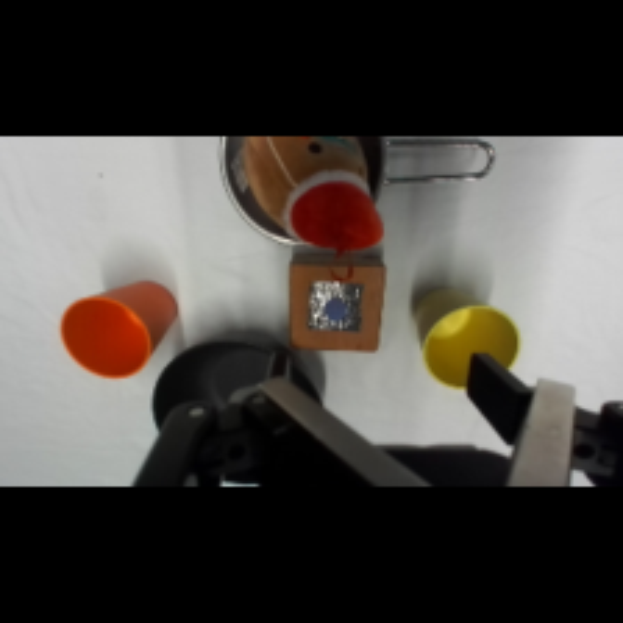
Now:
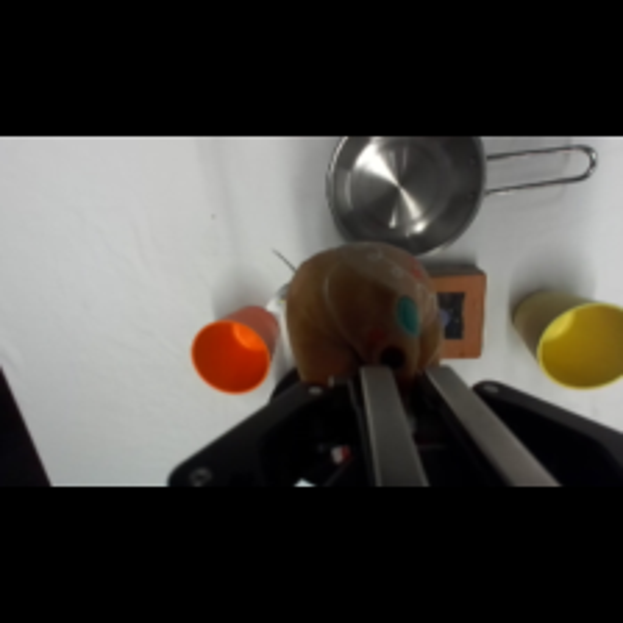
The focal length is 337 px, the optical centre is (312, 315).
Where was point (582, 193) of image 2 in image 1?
[482, 192]
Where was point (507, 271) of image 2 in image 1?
[410, 265]
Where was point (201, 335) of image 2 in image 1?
[73, 309]
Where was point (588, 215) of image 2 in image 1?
[487, 215]
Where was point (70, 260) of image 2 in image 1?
out of view
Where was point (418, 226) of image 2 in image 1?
hidden
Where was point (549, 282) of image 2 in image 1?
[448, 279]
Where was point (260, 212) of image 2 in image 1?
[153, 178]
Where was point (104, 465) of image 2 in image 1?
out of view
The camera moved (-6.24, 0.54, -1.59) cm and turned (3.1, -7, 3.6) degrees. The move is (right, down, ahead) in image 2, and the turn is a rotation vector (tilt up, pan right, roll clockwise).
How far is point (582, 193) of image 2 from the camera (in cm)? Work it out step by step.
Same point in image 1: (482, 192)
Lens distortion: small
Without the rotation = (482, 192) rotated by (-3.1, 7, -3.6) degrees = (525, 192)
Disparity in x = 525 − 582 = -57 px
Pixels from centre = 525 − 312 = 213 px
Depth = (focal length × move right − pixels from centre × move ahead) / disparity = (337 × (-6.24) − 213 × (-1.59)) / (-57) = (-2102.88 − (-338.67)) / (-57) = -1764.21 / (-57) = 31.0 cm
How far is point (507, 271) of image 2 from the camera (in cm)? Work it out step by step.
Same point in image 1: (410, 265)
Lens distortion: small
Without the rotation = (410, 265) rotated by (-3.1, 7, -3.6) degrees = (453, 274)
Disparity in x = 453 − 507 = -54 px
Pixels from centre = 453 − 312 = 141 px
Depth = (focal length × move right − pixels from centre × move ahead) / disparity = (337 × (-6.24) − 141 × (-1.59)) / (-54) = (-2102.88 − (-224.19)) / (-54) = -1878.69 / (-54) = 34.8 cm
